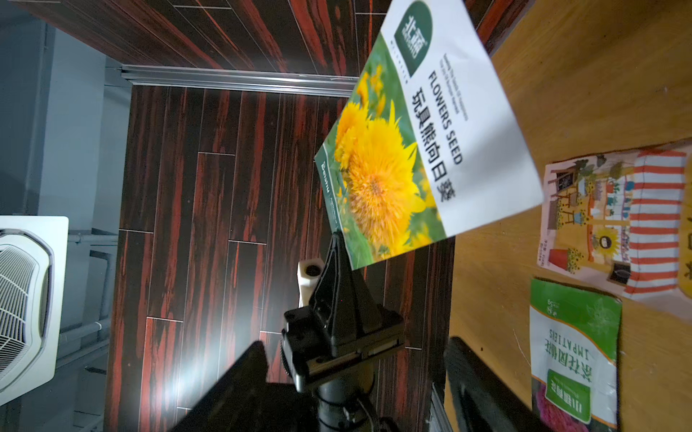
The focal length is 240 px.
From the wrist cam's point of view, where is the sunflower packet @ (426, 168) relative to the gripper's aim, horizontally and vertically, in centimeters?
Answer:
Right: 3.5 centimeters, up: 5.5 centimeters.
How much farther forward along the approach axis is the sunflower packet @ (426, 168) than the fingertips, in centimeters?
Answer:
4.9 centimeters.
